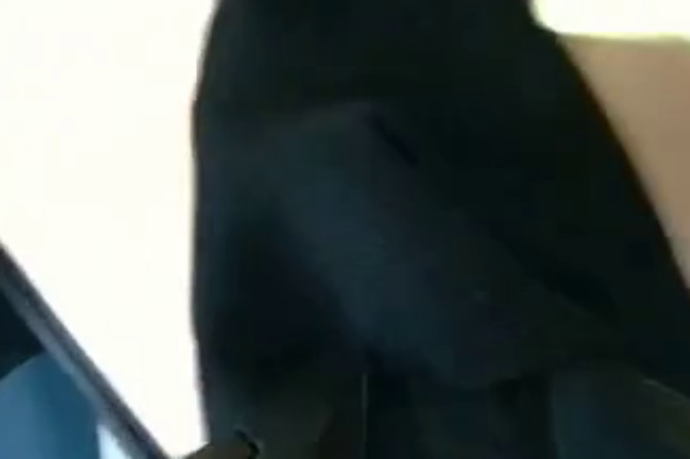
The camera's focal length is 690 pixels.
What distance lies between the black cloth at x=449, y=438 and the tips of the gripper? Report lengths in centimetres. Number only. -> 1.1
